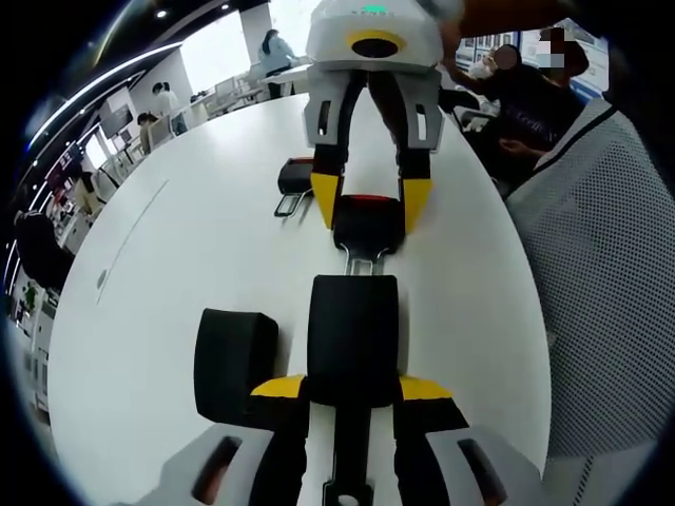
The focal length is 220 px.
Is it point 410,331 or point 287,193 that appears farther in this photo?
point 287,193

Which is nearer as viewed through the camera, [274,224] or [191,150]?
[274,224]

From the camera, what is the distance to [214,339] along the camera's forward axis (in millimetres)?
121

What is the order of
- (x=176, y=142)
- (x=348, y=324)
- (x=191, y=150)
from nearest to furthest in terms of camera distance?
(x=348, y=324) → (x=191, y=150) → (x=176, y=142)

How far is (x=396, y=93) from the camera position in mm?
124

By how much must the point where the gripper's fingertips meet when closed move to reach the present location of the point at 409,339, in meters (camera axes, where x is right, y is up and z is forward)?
(0.038, 0.010, 0.027)

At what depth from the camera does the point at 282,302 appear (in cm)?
16.5

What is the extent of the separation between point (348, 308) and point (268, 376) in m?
0.071

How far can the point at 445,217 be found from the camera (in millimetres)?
196

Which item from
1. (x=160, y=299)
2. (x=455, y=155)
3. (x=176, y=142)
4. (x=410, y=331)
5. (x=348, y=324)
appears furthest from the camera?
(x=176, y=142)

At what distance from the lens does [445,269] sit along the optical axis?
168 mm

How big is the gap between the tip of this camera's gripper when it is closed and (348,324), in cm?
2.9

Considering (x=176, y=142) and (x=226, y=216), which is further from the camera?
(x=176, y=142)

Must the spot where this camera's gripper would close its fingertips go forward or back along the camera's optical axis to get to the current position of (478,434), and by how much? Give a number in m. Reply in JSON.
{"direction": "back", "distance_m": 0.067}

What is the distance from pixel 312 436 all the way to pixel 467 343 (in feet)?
0.401

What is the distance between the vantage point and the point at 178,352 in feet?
0.477

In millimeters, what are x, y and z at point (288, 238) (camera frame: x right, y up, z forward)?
(-54, 28, 198)

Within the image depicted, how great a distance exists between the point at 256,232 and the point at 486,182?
0.891 ft

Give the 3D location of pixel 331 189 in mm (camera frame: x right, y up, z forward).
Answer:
(-13, 63, 168)

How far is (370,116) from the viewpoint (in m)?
0.344

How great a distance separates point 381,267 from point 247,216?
0.503 feet

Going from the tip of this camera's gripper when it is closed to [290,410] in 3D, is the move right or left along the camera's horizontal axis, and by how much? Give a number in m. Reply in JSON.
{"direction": "left", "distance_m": 0.026}

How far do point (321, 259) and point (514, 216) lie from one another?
0.703 ft

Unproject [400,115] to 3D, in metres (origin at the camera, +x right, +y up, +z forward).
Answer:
(0.039, 0.115, 0.135)

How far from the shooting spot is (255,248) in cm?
19.6

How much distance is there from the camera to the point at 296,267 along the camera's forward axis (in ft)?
0.592

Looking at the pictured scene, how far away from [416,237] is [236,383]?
17.6 cm
